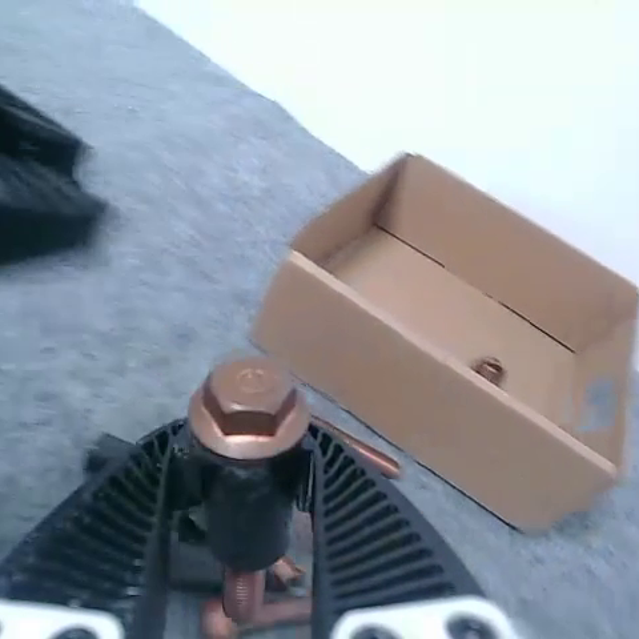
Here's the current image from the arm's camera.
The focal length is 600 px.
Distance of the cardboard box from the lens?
Roughly 0.440 meters.
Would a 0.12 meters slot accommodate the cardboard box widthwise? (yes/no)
No.
